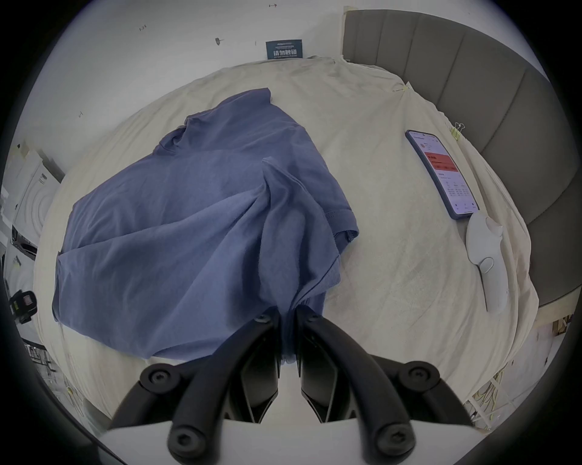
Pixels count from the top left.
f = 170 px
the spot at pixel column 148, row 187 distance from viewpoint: 0.191 m.
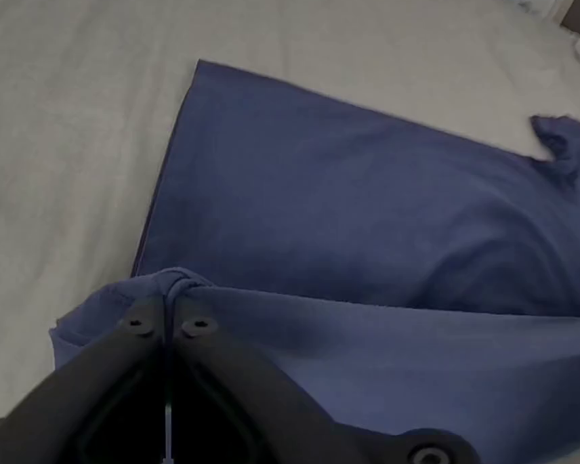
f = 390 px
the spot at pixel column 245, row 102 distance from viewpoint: 0.303 m.
